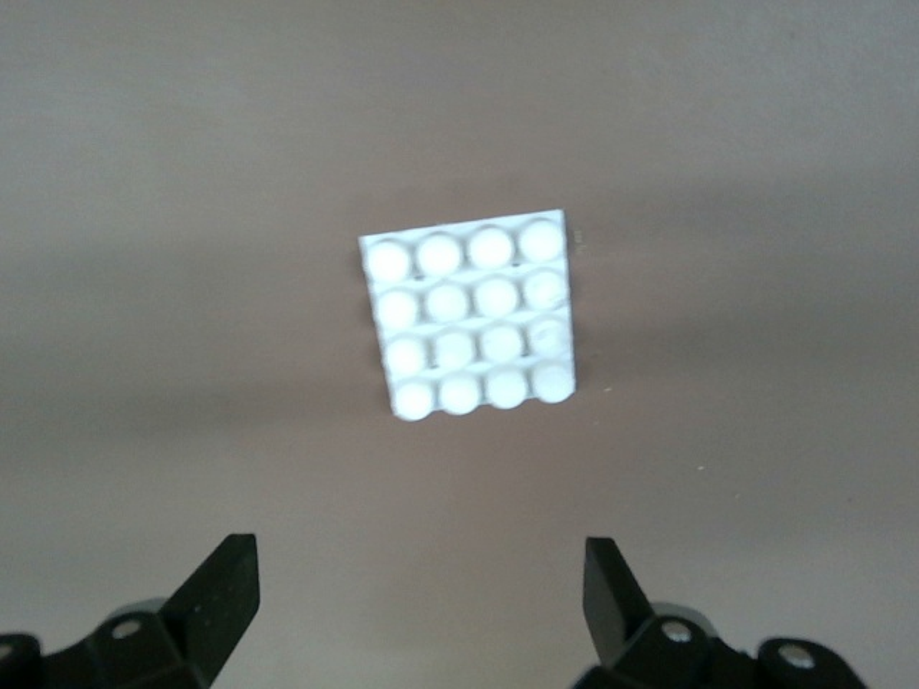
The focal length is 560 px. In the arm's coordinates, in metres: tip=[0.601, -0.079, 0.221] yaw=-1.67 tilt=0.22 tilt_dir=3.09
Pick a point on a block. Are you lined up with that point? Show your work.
Block: pixel (470, 297)
Spot straight below the gripper: (439, 327)
Gap right in the picture ≈ 0.021 m
Gap up in the picture ≈ 0.020 m
Picture right, in the arm's axes = (cos(yaw), sin(yaw)) = (cos(-1.67), sin(-1.67)) = (-0.099, -0.995)
Picture up, in the arm's axes = (-sin(yaw), cos(yaw)) = (0.995, -0.099)
Move = gap right × picture right + gap up × picture up = 0.021 × (-0.099, -0.995) + 0.020 × (0.995, -0.099) = (0.018, -0.023) m
Goal = tip + move = (0.601, -0.079) + (0.018, -0.023) = (0.619, -0.102) m
Length of the move = √(0.018² + (-0.023)²) = 0.029 m
Lined up (within 0.02 m)? 0.029 ≥ 0.02, so no
